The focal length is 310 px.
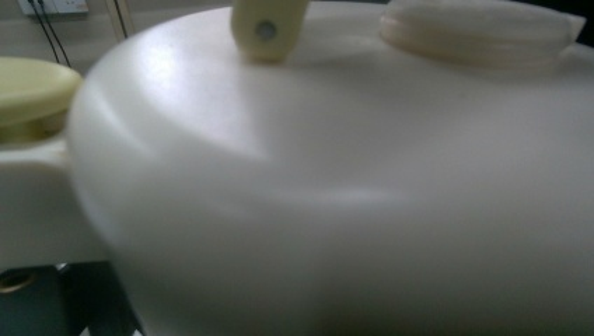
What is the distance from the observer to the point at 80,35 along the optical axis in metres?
1.042

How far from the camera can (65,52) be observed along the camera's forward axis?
103.9 centimetres

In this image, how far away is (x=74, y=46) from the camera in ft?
3.434

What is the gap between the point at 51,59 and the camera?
3.358 ft

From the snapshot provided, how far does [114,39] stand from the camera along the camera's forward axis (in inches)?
43.70

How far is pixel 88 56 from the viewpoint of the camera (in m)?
1.086
